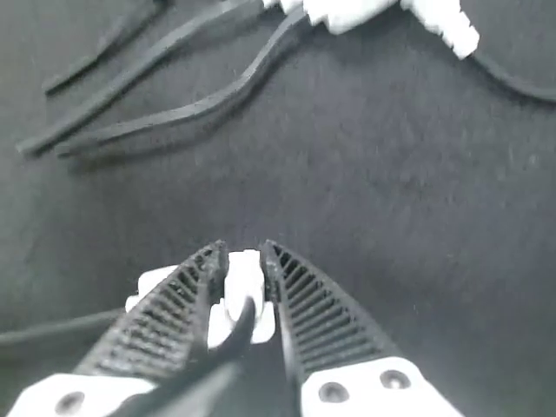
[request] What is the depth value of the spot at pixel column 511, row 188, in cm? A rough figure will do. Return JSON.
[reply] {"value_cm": 16}
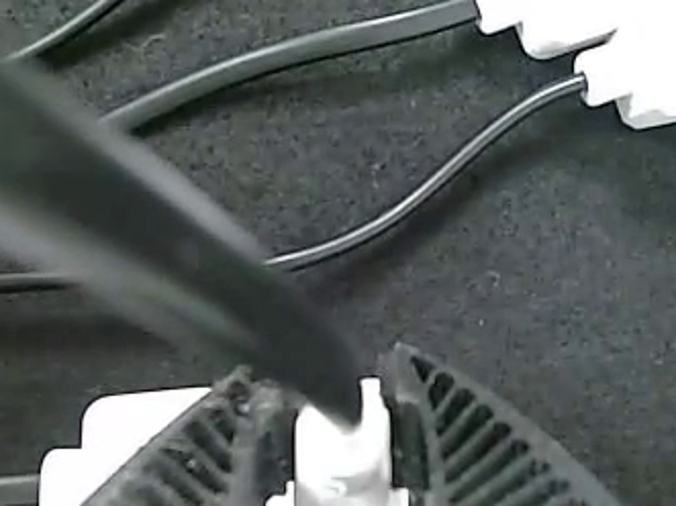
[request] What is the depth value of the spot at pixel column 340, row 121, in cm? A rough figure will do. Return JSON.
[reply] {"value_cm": 17}
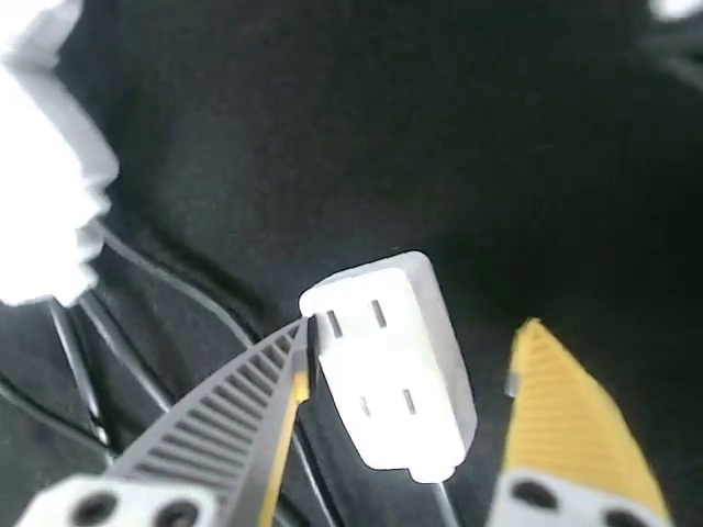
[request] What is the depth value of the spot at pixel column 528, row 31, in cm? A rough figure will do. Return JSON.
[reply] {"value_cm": 11}
